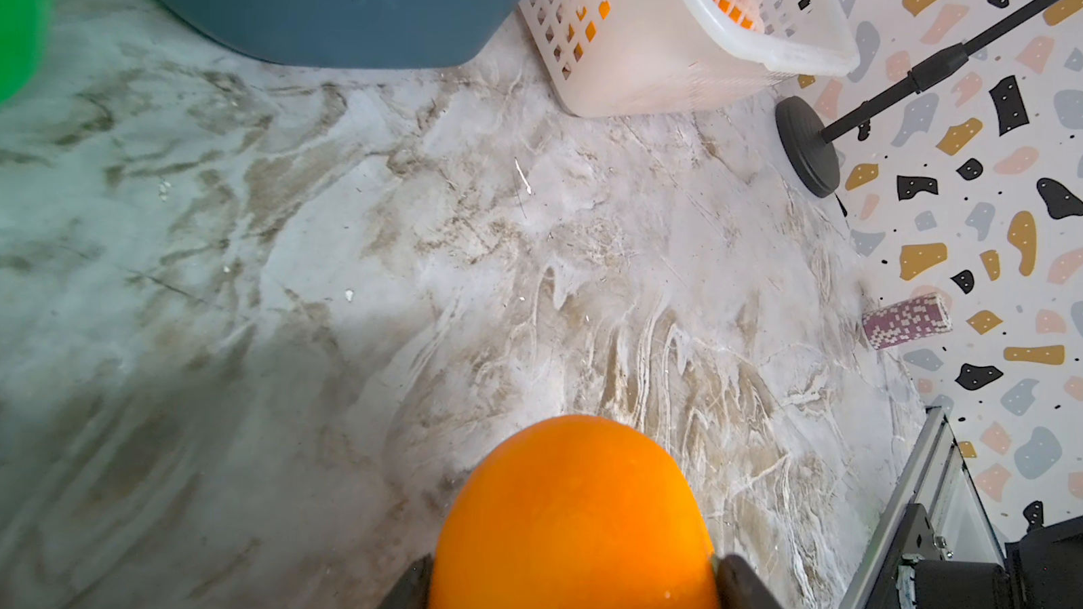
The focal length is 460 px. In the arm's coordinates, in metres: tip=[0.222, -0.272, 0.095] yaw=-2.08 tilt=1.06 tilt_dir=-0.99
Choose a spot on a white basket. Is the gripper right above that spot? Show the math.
White basket: at (668, 43)
Spot straight below the gripper: (572, 582)
Offset right in the picture ≈ 0.052 m
Offset up in the picture ≈ 0.193 m
Picture right, in the arm's axes = (cos(yaw), sin(yaw)) = (cos(-2.08), sin(-2.08)) = (-0.487, -0.873)
Picture up, in the arm's axes = (-sin(yaw), cos(yaw)) = (0.873, -0.487)
Move = offset right · picture right + offset up · picture up = 0.052 · (-0.487, -0.873) + 0.193 · (0.873, -0.487) = (0.143, -0.139) m
Target = tip + move = (0.222, -0.272) + (0.143, -0.139) = (0.365, -0.411) m
Length of the move = √(0.143² + (-0.139)²) = 0.199 m
Lined up (within 0.02 m)? 0.199 ≥ 0.02, so no
